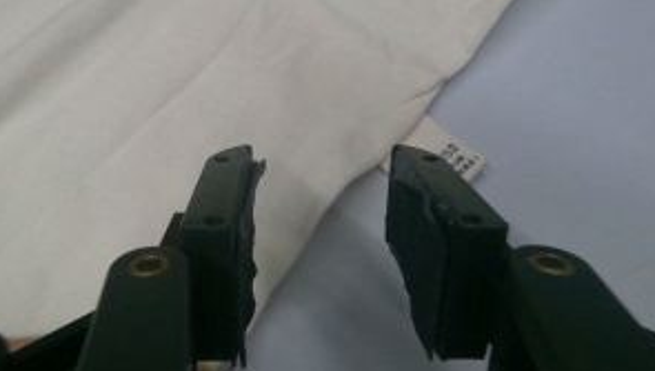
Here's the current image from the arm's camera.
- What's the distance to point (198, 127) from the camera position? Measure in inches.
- 5.5 inches
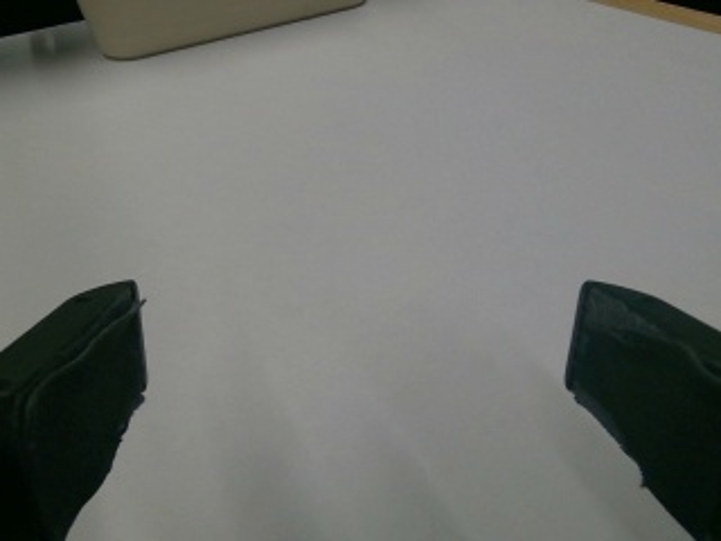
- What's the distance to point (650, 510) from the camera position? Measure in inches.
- 5.1 inches
